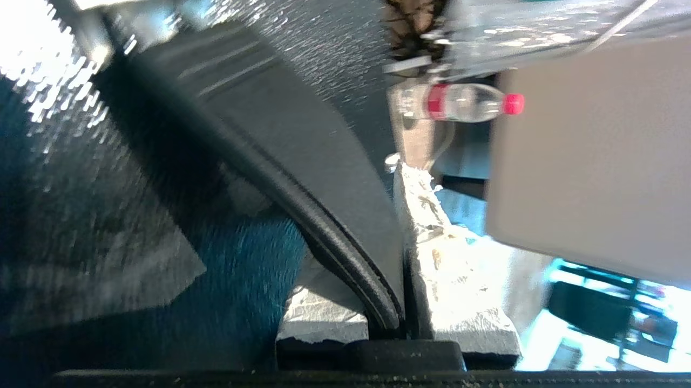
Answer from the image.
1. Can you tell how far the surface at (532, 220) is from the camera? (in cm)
65.7
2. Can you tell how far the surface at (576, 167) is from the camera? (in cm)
59.3
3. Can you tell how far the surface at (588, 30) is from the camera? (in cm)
43.4
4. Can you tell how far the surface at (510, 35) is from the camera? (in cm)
44.2
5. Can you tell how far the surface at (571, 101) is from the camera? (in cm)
57.5
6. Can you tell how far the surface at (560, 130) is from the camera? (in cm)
59.7
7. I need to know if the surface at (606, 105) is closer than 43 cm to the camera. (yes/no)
no
